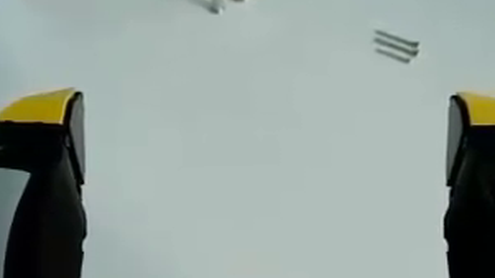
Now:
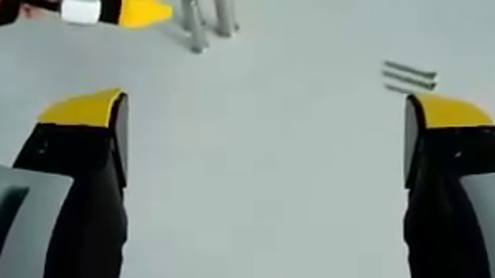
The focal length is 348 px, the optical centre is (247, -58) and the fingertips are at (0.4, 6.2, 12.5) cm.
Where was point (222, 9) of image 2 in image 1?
out of view
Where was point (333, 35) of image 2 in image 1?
[333, 6]
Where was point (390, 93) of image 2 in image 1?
[380, 57]
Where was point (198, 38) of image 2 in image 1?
[217, 1]
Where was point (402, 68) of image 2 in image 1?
[390, 36]
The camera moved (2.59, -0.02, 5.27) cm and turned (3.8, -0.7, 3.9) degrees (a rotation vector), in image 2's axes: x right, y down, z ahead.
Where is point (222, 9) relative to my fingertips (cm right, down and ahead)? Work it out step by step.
In image 1: out of view, so can't triangulate
Depth by eye ~ 36.7 cm
Right of the camera = (x - centre x) * depth / focal length = (222 - 247) * 36.7 / 348 = -2.6 cm
Down from the camera = (y - centre y) * depth / focal length = (9 - (-58)) * 36.7 / 348 = 7.1 cm
Offset = (right, down, depth) - fingertips = (-2.6, 7.1, 36.7) - (0.4, 6.2, 12.5) = (-3.0, 0.9, 24.2) cm
Between the fingers? no
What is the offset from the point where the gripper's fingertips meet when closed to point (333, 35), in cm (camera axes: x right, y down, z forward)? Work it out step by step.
In image 1: (333, 6)
Lens distortion: small
Corrected for the turn = (333, 6) rotated by (-3.8, 0.7, -3.9) degrees = (344, 24)
Disparity in x = 344 - 333 = 11 px
Pixels from centre = 344 - 247 = 97 px
Depth = (focal length * move right - pixels from centre * move ahead) / disparity = (348 * 2.59 - 97 * 5.27) / 11 = (901.32 - 511.19) / 11 = 390.13 / 11 = 35.5 cm
Right of the camera ~ 9.1 cm
Down from the camera ~ 9.9 cm
Offset = (right, down, depth) - fingertips = (9.1, 9.9, 35.5) - (0.4, 6.2, 12.5) = (8.7, 3.7, 23.0) cm
Between the fingers? no
